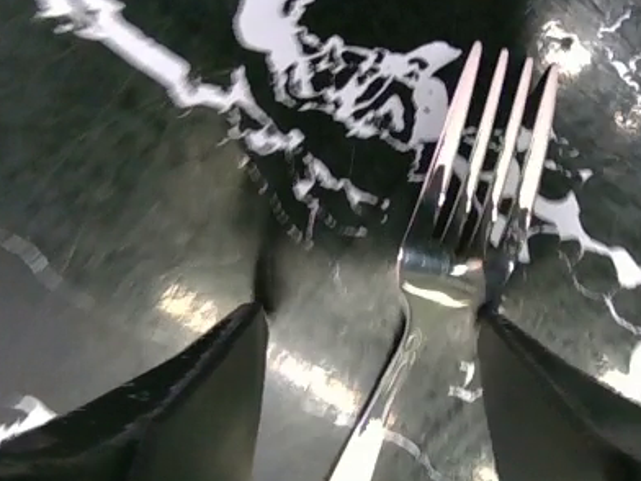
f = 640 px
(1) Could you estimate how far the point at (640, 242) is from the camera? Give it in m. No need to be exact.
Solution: Approx. 0.14 meters.
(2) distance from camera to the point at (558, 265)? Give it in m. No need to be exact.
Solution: Approx. 0.14 meters.
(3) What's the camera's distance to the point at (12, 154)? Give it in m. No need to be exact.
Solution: Approx. 0.15 meters.
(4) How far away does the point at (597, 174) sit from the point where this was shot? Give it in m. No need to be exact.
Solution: Approx. 0.13 meters.
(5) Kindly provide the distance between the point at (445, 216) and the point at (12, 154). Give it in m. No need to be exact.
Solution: Approx. 0.10 meters.
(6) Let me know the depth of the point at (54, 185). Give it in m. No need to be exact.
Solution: Approx. 0.15 meters.
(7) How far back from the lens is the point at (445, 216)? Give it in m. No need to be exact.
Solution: Approx. 0.14 meters.
